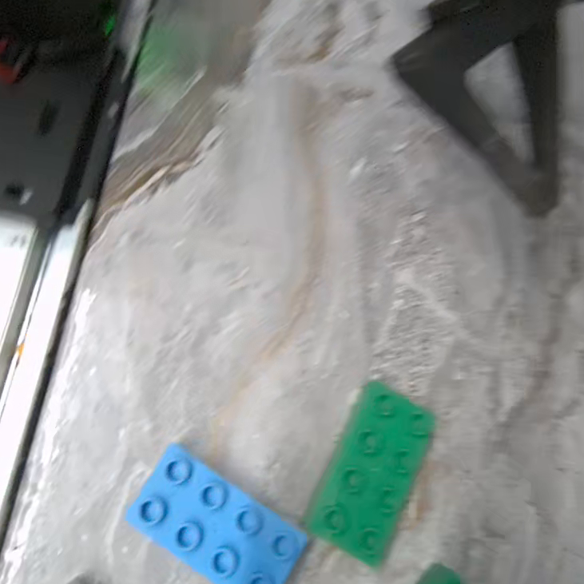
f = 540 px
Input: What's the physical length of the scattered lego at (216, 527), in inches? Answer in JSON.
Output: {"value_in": 2.6}
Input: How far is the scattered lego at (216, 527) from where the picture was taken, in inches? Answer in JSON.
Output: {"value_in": 8.4}
